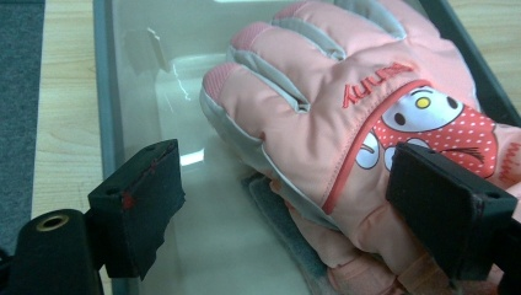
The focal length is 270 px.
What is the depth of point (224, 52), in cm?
21.8
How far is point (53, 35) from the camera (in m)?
0.204
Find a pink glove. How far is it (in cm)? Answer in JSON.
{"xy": [322, 70], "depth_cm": 10.5}
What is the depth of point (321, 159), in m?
0.094
